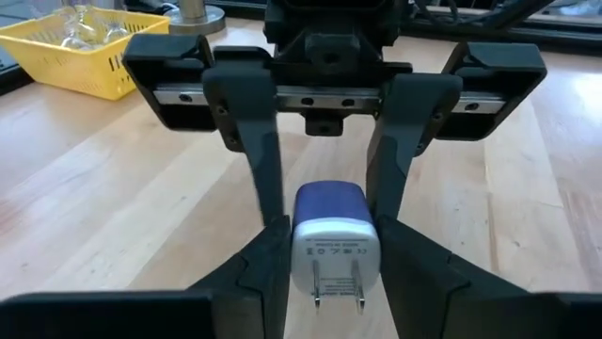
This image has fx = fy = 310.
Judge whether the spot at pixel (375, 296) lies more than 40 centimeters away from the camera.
No.

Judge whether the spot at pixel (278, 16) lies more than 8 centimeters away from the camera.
Yes.

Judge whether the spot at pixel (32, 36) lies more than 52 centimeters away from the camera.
No.

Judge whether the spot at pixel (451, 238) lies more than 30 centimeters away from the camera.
No.

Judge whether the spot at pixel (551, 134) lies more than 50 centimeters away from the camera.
No.

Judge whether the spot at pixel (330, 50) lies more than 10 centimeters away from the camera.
Yes.

